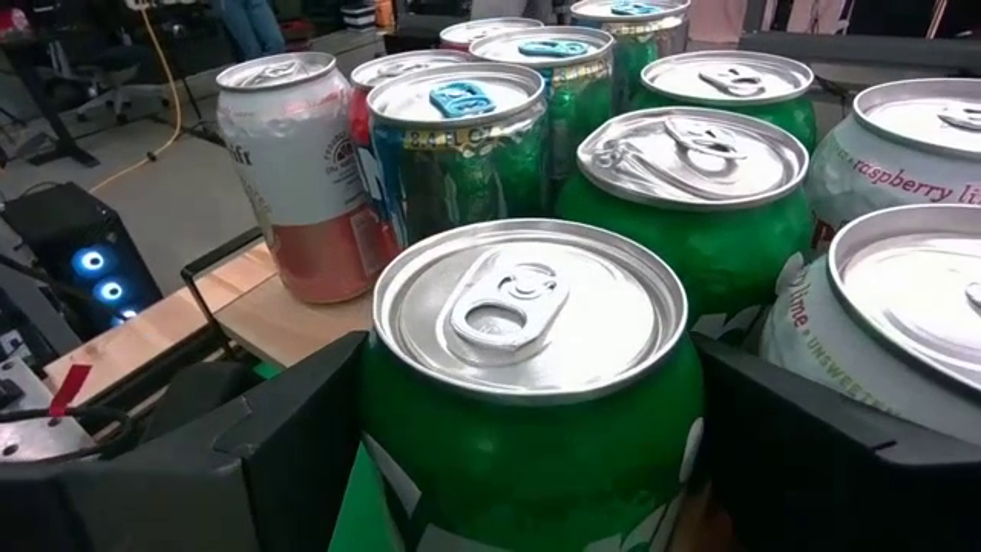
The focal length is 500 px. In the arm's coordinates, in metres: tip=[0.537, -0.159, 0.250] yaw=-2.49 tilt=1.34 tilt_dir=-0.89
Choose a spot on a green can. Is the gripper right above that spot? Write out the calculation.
Green can: pixel (532, 370)
Where the gripper would land: (535, 356)
Offset right in the image ~ -0.001 m
Offset up in the image ~ -0.027 m
Image right, in the arm's axes = (cos(yaw), sin(yaw)) = (cos(-2.49), sin(-2.49)) = (-0.795, -0.606)
Image up, in the arm's axes = (-sin(yaw), cos(yaw)) = (0.606, -0.795)
Move = offset right * image right + offset up * image up = -0.001 * (-0.795, -0.606) + (-0.027) * (0.606, -0.795) = (-0.016, 0.022) m
New position = tip + move = (0.537, -0.159) + (-0.016, 0.022) = (0.521, -0.137) m
Length of the move = sqrt((-0.016)**2 + 0.022**2) = 0.027 m
Lined up (within 0.02 m)? 0.027 >= 0.02, so no
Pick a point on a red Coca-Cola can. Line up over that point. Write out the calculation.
Red Coca-Cola can: pixel (370, 69)
Where the gripper would land: (535, 356)
Offset right in the image ~ -0.057 m
Offset up in the image ~ 0.151 m
Image right, in the arm's axes = (cos(yaw), sin(yaw)) = (cos(-2.49), sin(-2.49)) = (-0.795, -0.606)
Image up, in the arm's axes = (-sin(yaw), cos(yaw)) = (0.606, -0.795)
Move = offset right * image right + offset up * image up = -0.057 * (-0.795, -0.606) + 0.151 * (0.606, -0.795) = (0.137, -0.086) m
New position = tip + move = (0.537, -0.159) + (0.137, -0.086) = (0.674, -0.245) m
Length of the move = sqrt(0.137**2 + (-0.086)**2) = 0.162 m
Lined up before moving (within 0.02 m)? 0.162 >= 0.02, so no
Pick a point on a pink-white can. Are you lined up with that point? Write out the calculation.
Pink-white can: pixel (284, 100)
Where the gripper would land: (535, 356)
Offset right in the image ~ -0.095 m
Offset up in the image ~ 0.138 m
Image right, in the arm's axes = (cos(yaw), sin(yaw)) = (cos(-2.49), sin(-2.49)) = (-0.795, -0.606)
Image up, in the arm's axes = (-sin(yaw), cos(yaw)) = (0.606, -0.795)
Move = offset right * image right + offset up * image up = -0.095 * (-0.795, -0.606) + 0.138 * (0.606, -0.795) = (0.159, -0.052) m
New position = tip + move = (0.537, -0.159) + (0.159, -0.052) = (0.696, -0.211) m
Length of the move = sqrt(0.159**2 + (-0.052)**2) = 0.167 m
Lined up (within 0.02 m)? 0.167 >= 0.02, so no
